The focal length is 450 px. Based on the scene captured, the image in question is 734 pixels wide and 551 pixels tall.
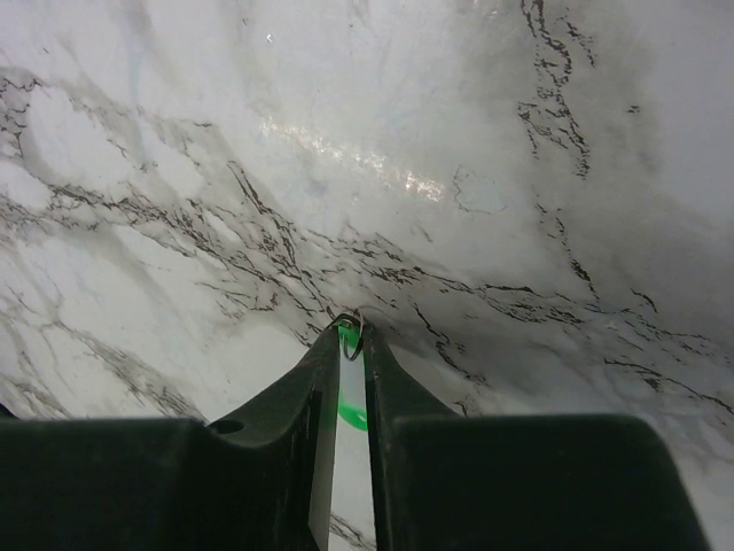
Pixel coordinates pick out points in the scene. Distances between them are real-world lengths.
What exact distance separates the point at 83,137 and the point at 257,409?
6.64 inches

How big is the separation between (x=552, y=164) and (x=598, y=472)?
0.295ft

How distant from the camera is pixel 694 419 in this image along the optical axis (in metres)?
0.116

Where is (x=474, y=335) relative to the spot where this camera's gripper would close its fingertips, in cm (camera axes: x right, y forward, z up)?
(3.8, -1.1, 0.2)

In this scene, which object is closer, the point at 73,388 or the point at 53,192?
the point at 53,192

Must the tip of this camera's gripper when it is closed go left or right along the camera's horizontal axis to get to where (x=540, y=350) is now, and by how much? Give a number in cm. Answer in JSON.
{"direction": "right", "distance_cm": 5.5}

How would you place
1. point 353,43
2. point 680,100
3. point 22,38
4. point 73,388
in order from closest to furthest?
point 680,100
point 353,43
point 22,38
point 73,388

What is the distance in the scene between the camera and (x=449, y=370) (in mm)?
148

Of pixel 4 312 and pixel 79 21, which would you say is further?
pixel 4 312

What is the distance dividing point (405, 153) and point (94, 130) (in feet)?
0.459

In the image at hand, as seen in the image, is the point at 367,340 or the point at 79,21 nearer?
the point at 367,340

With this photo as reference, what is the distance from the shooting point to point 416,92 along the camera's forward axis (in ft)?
0.376

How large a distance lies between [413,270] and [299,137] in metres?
0.053

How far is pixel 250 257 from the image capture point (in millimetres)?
171

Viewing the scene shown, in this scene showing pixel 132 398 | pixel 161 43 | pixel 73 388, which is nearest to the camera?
pixel 161 43

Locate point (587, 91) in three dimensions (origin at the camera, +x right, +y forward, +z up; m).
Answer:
(0.047, 0.097, 0.041)

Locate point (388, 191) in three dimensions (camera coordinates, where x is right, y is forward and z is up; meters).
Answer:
(0.005, 0.131, 0.025)

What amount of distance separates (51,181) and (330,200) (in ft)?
0.534

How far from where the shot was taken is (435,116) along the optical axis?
0.115 metres

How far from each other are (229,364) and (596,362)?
0.155m

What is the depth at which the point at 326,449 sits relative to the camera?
0.110 meters

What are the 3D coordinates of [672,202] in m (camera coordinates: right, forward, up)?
(0.067, 0.098, 0.017)

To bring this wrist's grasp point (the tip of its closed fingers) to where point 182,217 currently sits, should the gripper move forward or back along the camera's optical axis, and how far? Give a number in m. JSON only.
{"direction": "forward", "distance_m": 0.031}

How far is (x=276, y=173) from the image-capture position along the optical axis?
0.484 feet

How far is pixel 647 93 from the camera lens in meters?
0.092

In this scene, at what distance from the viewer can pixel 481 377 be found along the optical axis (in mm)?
143

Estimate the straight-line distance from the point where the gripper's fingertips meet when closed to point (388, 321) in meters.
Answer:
0.013
